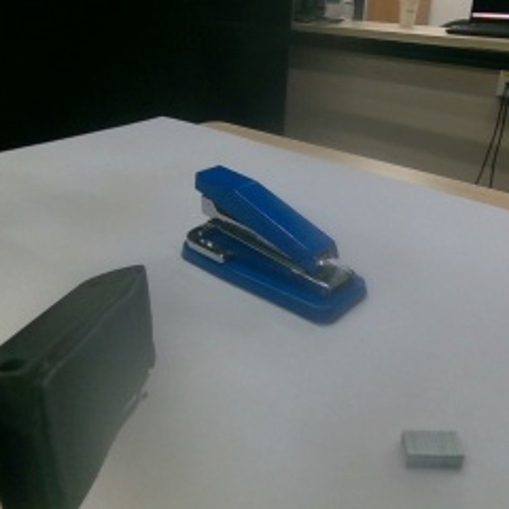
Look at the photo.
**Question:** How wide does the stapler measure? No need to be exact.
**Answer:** roughly 2 inches

